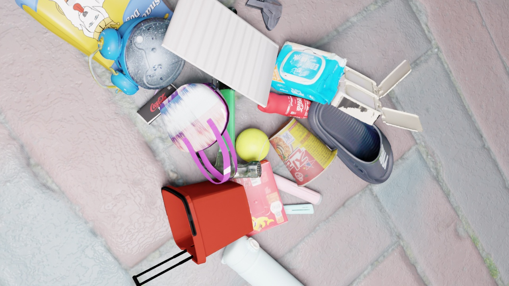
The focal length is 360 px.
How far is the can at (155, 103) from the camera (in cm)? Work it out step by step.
Edge pixels: (142, 118), (175, 87)
Real span ~ 8.3 cm
Apparent span = sqrt((175 - 142)**2 + (118 - 87)**2) = 45 px
Distance = focal length * real span / apparent span = 360 * 8.3 / 45 = 66.4 cm
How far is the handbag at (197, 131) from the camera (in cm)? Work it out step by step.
Edge pixels: (181, 86), (228, 180)
Real span ~ 18.0 cm
Apparent span = sqrt((228 - 181)**2 + (180 - 86)**2) = 105 px
Distance = focal length * real span / apparent span = 360 * 18.0 / 105 = 61.7 cm
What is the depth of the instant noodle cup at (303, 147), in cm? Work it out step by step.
Edge pixels: (279, 128), (322, 172)
Real span ~ 12.1 cm
Apparent span = sqrt((322 - 279)**2 + (172 - 128)**2) = 62 px
Distance = focal length * real span / apparent span = 360 * 12.1 / 62 = 70.3 cm
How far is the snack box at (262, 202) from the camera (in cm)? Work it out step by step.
Edge pixels: (261, 161), (280, 224)
Real span ~ 12.9 cm
Apparent span = sqrt((280 - 261)**2 + (224 - 161)**2) = 66 px
Distance = focal length * real span / apparent span = 360 * 12.9 / 66 = 70.4 cm
